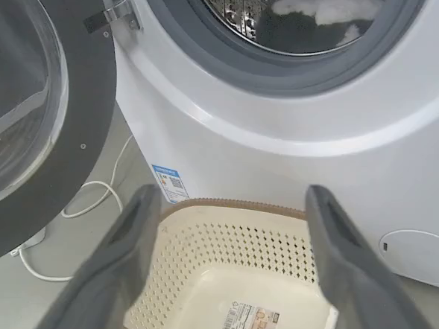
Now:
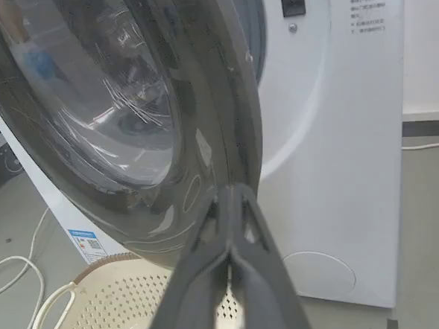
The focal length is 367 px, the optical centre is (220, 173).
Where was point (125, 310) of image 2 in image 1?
[202, 254]
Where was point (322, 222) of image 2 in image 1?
out of view
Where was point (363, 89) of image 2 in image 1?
out of view
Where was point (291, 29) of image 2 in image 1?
out of view
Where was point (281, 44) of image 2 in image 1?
out of view
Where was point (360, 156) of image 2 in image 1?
out of view
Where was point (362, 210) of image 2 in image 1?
out of view
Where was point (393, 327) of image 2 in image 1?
out of view
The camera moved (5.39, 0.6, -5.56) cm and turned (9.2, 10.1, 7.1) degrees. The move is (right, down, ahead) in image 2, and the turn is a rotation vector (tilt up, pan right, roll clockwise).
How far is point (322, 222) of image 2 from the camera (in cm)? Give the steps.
Match in image 1: out of view, so can't triangulate
Depth by eye ≈ 49.3 cm
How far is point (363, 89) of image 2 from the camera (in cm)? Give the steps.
Match in image 1: out of view, so can't triangulate
Depth by eye ≈ 36.5 cm
